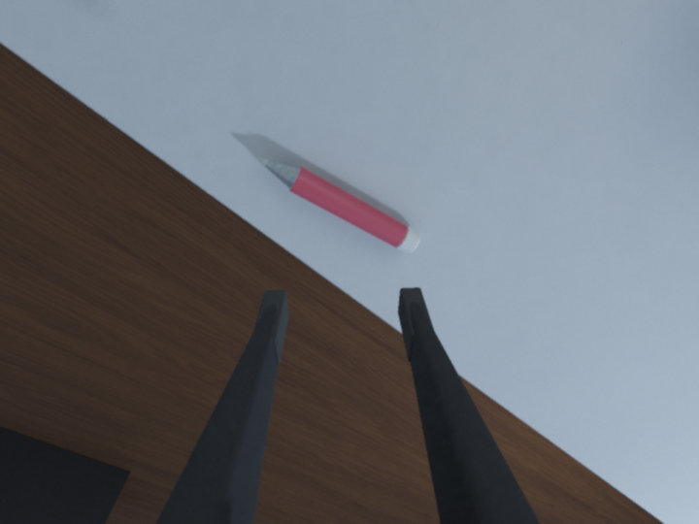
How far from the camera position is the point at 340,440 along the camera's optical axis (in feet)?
4.781

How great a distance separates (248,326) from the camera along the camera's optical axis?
109.0 cm

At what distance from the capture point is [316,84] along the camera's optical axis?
16.2 cm

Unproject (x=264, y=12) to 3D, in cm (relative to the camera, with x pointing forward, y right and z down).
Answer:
(14.7, -3.6, -10.7)

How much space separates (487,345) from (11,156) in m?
1.075

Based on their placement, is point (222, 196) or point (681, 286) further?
point (681, 286)

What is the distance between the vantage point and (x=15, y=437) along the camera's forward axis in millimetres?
1400

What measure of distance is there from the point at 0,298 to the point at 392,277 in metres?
1.336

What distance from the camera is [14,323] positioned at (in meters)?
1.080

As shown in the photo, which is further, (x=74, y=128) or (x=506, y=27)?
(x=74, y=128)

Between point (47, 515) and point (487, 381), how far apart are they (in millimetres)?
1872

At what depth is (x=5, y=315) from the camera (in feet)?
3.483

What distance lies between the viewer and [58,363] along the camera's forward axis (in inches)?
46.58

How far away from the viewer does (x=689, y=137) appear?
176mm

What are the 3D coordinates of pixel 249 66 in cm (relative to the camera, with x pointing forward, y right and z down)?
(15.8, -4.6, -9.0)

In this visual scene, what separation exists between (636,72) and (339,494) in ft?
6.649

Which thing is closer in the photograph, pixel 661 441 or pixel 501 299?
pixel 501 299
